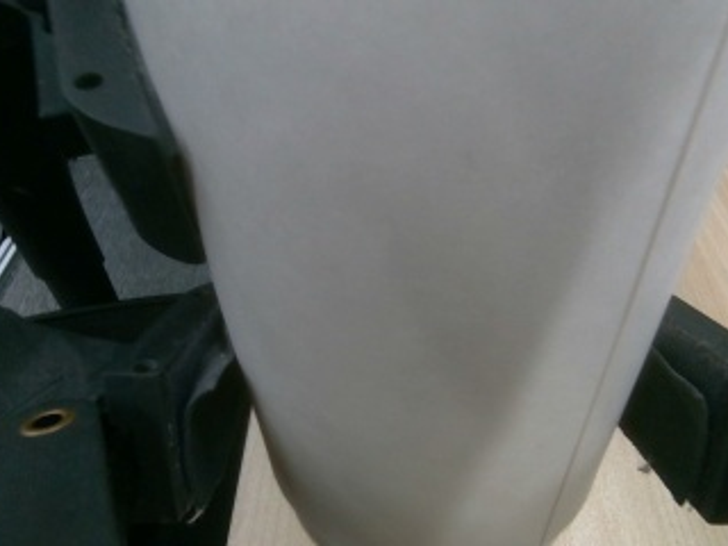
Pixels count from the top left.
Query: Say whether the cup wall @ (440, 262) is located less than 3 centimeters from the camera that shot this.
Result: no
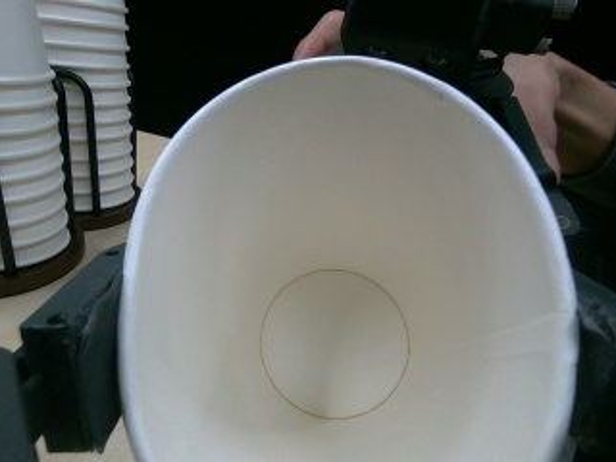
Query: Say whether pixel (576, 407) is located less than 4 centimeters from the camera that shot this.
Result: no
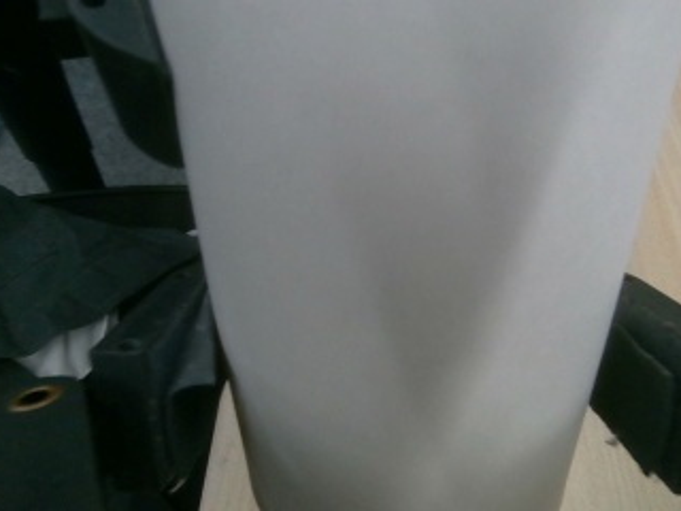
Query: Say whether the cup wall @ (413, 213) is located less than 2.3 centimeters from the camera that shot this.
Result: no
